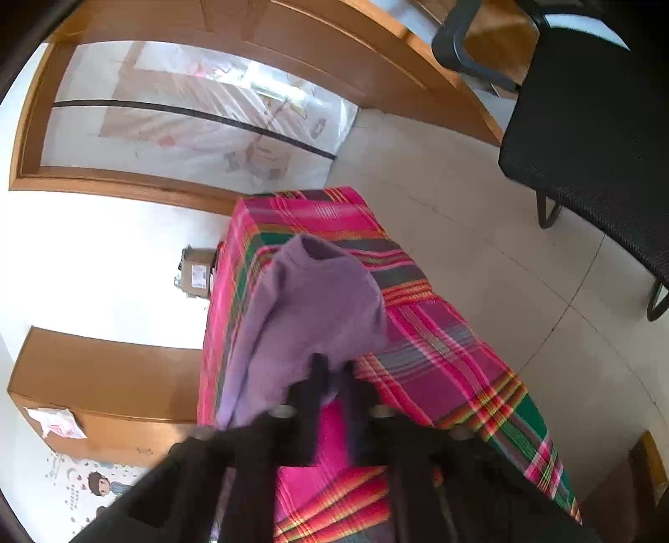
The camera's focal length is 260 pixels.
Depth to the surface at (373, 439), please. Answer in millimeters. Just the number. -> 75
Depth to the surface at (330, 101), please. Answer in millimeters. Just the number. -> 1278
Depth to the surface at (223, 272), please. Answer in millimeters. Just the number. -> 382
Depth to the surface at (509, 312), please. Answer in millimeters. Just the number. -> 618
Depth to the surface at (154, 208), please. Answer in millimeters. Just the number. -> 991
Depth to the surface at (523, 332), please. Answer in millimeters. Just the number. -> 572
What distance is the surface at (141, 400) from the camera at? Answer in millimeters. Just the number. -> 1039
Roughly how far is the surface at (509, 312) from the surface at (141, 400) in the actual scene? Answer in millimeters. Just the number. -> 1713
